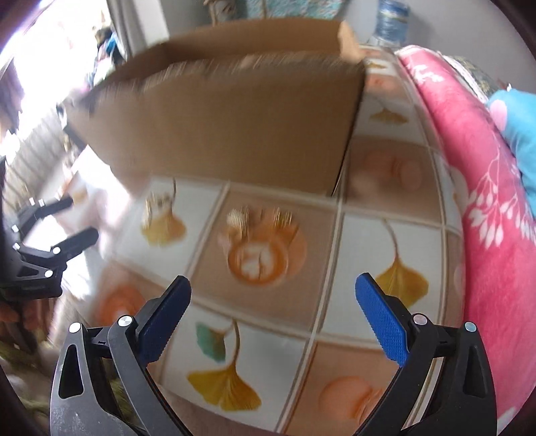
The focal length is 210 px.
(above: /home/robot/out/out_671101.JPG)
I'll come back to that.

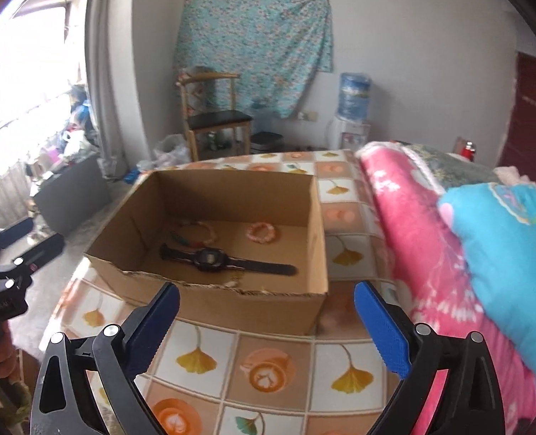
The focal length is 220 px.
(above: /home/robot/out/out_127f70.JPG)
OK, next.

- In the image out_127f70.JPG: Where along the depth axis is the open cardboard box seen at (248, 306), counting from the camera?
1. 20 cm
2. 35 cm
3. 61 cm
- 1
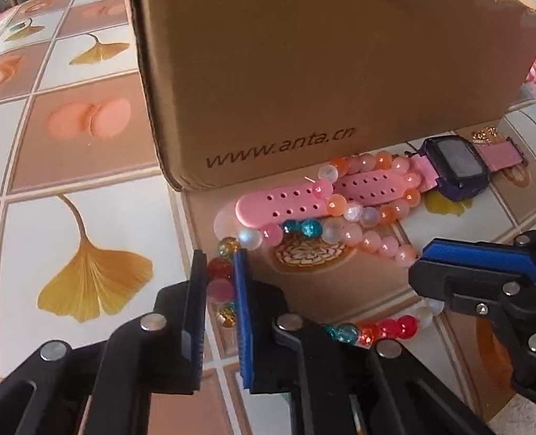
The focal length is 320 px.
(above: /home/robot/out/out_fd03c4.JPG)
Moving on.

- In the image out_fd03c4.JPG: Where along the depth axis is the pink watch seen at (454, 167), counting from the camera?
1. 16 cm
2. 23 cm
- 1
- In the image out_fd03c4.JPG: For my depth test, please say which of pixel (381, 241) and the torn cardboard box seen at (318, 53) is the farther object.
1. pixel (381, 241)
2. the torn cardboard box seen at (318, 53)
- 1
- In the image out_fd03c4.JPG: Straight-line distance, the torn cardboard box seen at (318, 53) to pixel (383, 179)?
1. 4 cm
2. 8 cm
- 2
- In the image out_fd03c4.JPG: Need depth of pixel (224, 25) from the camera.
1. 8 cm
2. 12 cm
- 1
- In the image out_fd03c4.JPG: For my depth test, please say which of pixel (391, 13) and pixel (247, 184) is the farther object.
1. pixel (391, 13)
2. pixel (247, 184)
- 2
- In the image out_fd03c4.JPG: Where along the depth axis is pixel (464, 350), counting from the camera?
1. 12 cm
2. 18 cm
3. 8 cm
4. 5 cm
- 1
